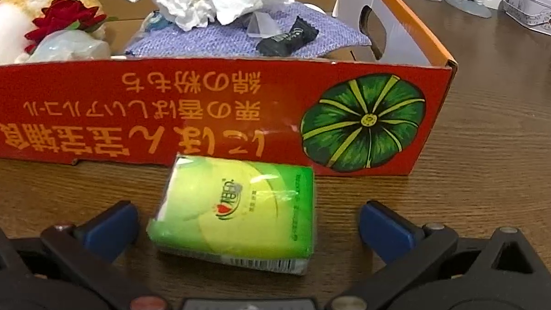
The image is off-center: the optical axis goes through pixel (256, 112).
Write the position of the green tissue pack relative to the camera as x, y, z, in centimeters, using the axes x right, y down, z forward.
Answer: [-0.5, 3.6, 13.5]
